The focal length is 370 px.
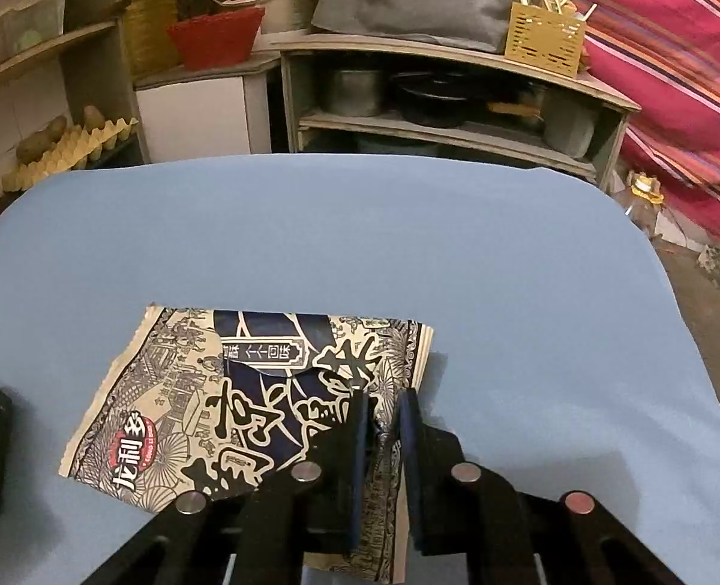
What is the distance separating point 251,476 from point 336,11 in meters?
0.997

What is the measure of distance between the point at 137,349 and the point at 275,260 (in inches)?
4.16

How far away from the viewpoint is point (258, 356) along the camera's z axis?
13.0 centimetres

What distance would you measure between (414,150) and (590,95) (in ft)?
1.456

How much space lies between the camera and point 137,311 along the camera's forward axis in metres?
0.190

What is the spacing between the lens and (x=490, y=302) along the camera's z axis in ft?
0.641

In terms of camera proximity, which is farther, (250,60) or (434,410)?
(250,60)

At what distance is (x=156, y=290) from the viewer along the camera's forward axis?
0.201 meters

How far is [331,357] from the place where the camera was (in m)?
0.131

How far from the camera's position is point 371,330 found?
0.454 feet

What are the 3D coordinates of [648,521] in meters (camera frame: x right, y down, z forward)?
(0.127, 0.100, 0.102)

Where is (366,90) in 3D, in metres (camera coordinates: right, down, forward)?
(0.011, -0.474, 0.778)

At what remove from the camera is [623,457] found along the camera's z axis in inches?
4.99

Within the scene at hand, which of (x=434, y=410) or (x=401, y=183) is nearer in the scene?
(x=434, y=410)

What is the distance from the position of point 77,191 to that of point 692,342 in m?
0.568

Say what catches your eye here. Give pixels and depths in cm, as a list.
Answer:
- printed blue-and-cream snack wrapper (236, 397): 11.8 cm
- blue table (439, 241): 23.1 cm

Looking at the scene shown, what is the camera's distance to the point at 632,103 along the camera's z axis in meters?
0.517

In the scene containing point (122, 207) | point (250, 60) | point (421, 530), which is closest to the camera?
point (421, 530)
